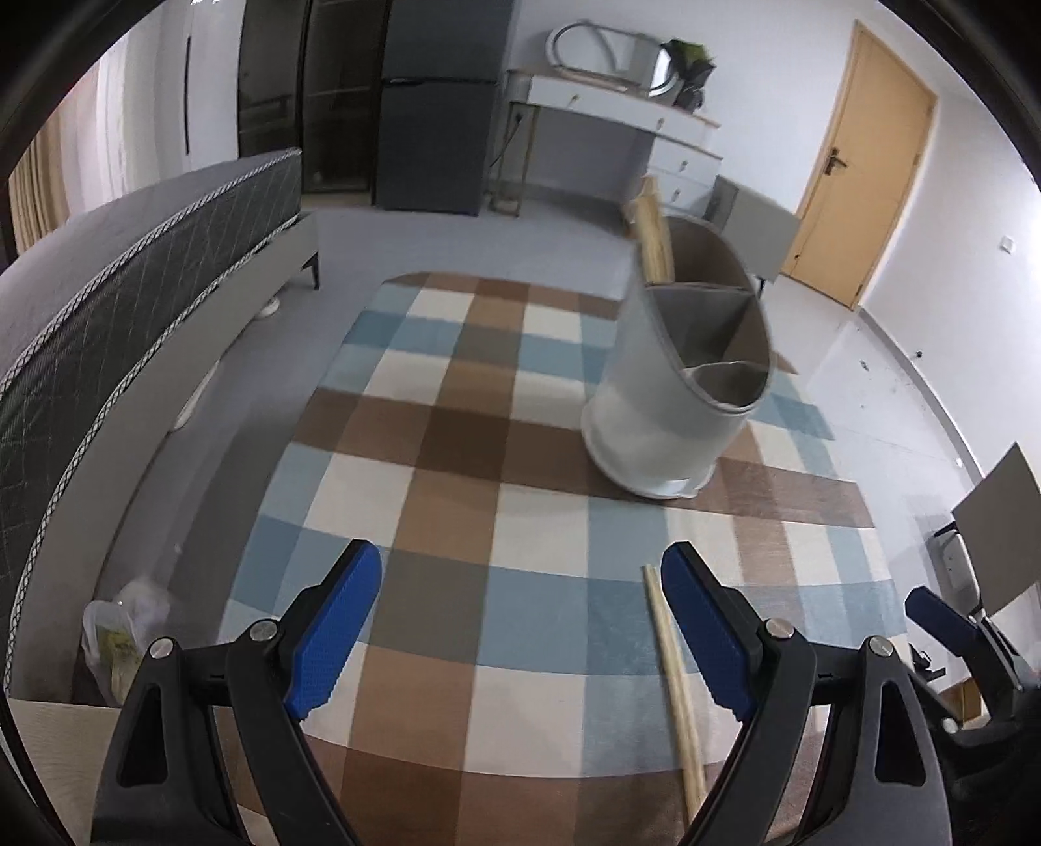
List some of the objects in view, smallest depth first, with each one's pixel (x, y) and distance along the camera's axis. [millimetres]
1. grey chair: [762, 232]; 1357 mm
2. white vanity desk: [682, 164]; 1357 mm

